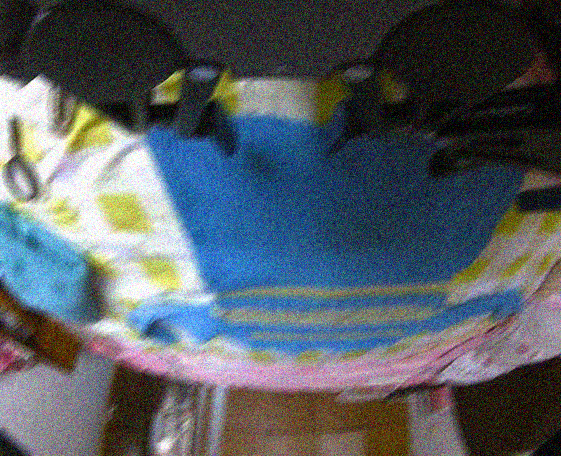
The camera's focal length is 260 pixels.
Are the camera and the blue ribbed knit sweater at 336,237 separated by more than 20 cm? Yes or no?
Yes.

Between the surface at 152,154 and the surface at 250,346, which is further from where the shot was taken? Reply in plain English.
The surface at 250,346, it's more distant.

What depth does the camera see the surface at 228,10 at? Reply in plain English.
The camera is 3.8 cm from the surface at 228,10.

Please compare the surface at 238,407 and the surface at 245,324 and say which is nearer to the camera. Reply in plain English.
That's the surface at 245,324.

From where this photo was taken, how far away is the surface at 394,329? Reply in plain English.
Its depth is about 40.1 cm.

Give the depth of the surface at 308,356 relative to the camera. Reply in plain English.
Looks like 54.8 cm.

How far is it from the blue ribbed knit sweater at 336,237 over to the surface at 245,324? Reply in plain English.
Straight line: 24.3 cm.

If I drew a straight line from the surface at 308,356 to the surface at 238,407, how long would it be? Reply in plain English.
~193.8 cm

